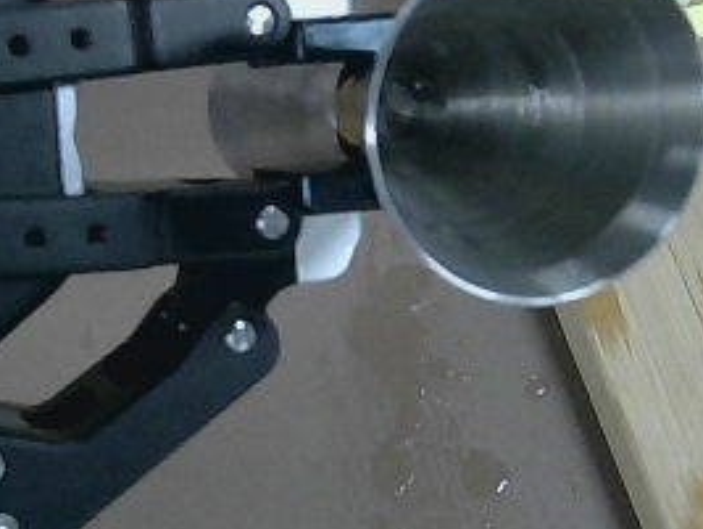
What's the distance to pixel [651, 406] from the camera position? 42.0 cm.
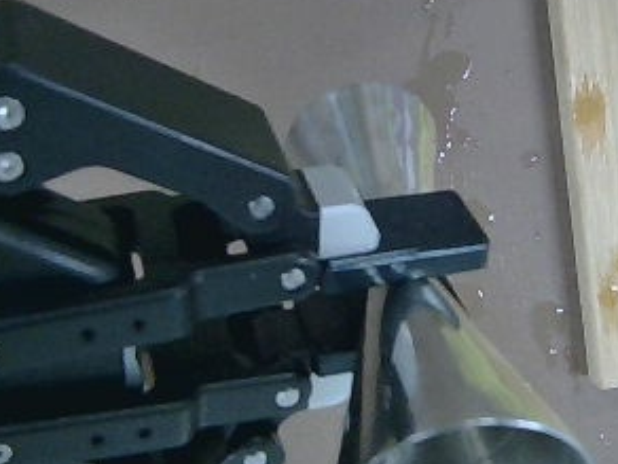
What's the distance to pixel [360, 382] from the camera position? 18.9 cm.
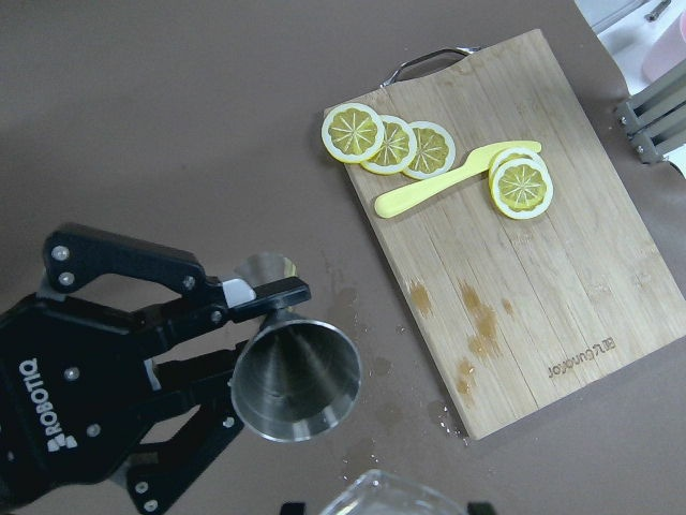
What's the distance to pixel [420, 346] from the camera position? 45.3 cm.
